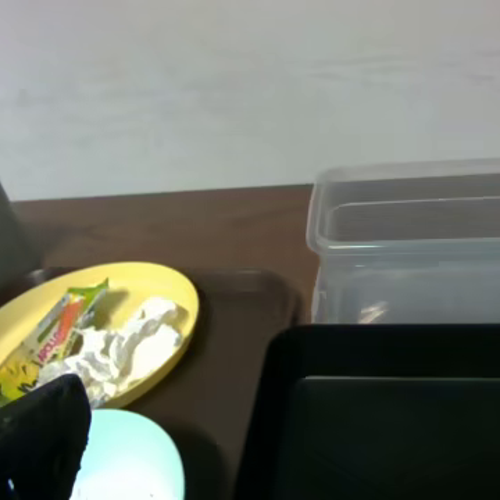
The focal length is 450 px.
Question: Scanning this image left to right, as in English, would you reach the light blue bowl at x=131, y=463 before or after the centre?
A: after
B: before
Answer: B: before

Question: To push the round yellow plate at x=140, y=279 off the nearer of the photo's left and right edges, which side of it do I poke, right or left?
A: right
B: left
Answer: A: right

